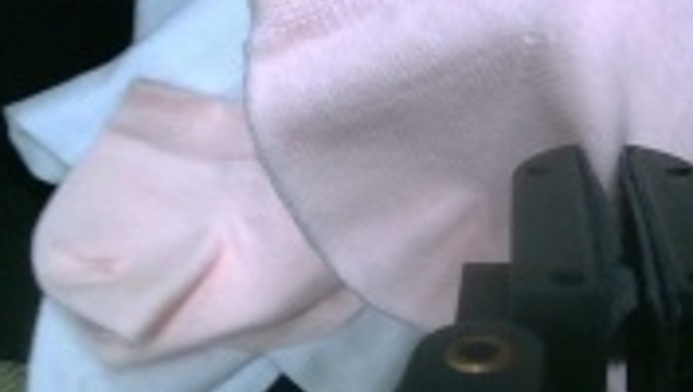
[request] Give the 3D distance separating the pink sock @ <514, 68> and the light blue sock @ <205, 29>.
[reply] About 17.8 centimeters
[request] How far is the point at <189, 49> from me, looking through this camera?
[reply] About 27.4 centimeters
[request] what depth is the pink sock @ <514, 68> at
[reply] About 11.2 centimeters
